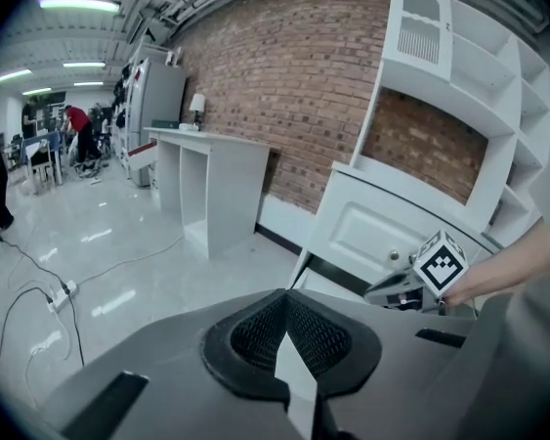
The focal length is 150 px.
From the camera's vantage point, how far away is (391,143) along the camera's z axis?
64.6 cm

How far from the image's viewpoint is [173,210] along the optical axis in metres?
1.278

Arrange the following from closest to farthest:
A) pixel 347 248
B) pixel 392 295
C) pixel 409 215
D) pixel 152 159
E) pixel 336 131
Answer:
pixel 392 295 < pixel 409 215 < pixel 347 248 < pixel 336 131 < pixel 152 159

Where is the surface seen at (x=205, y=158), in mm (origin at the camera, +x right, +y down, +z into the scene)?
(-483, -421, 931)

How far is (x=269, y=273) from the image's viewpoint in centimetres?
93.9

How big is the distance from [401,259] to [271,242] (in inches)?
39.97

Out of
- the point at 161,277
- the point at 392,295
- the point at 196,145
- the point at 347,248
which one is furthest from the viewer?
the point at 161,277

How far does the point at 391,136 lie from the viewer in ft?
2.079

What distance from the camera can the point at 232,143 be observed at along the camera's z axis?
2.209ft

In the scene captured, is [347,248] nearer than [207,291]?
Yes

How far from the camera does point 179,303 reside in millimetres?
619

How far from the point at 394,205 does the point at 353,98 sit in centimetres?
85.3

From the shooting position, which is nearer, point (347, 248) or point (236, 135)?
point (347, 248)

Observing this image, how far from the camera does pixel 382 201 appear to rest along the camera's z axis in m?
0.258

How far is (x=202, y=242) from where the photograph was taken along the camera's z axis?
911 mm

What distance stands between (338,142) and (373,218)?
73.9 cm

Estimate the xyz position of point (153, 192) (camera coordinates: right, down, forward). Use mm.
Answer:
(-1242, -278, 1267)

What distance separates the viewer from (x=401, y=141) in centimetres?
60.9

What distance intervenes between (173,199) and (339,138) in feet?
4.991

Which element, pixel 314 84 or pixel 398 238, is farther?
pixel 314 84

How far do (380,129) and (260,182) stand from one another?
2.766ft

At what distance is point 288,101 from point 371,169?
736mm

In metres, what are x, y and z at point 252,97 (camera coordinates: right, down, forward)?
(-0.193, -0.998, 0.989)
